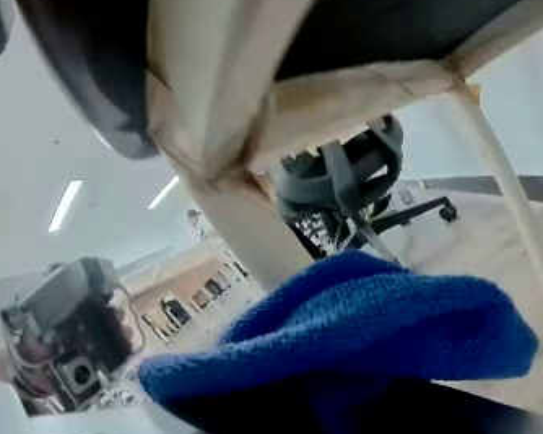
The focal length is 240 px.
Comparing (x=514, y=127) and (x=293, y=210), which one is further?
(x=293, y=210)

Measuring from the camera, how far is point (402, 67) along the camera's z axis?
0.612 ft

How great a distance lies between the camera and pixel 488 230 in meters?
0.510

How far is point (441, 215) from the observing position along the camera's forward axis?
2.585ft

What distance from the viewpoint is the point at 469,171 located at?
76.0 cm

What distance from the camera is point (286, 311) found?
0.089 meters

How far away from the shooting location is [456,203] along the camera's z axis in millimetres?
860

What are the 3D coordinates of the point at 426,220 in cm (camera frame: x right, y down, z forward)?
(67.2, -0.4, 93.7)

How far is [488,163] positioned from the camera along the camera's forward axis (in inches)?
9.19

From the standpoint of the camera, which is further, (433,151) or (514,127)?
(433,151)

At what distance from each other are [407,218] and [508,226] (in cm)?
39.6

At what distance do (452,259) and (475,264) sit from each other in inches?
3.69

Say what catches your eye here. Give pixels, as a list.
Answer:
- blue cloth [348,335]

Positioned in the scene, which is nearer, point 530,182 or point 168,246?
point 530,182

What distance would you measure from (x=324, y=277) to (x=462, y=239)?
72.6 cm

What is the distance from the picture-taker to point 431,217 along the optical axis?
93.6 centimetres

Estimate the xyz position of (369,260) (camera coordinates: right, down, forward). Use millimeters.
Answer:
(37, 16, 87)

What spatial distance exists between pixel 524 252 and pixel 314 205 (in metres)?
0.554
